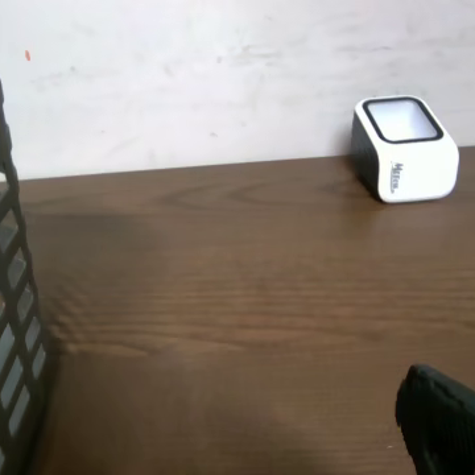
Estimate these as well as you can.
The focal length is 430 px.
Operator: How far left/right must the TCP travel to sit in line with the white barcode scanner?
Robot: 22.7 centimetres right
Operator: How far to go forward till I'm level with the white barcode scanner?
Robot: roughly 37.3 centimetres
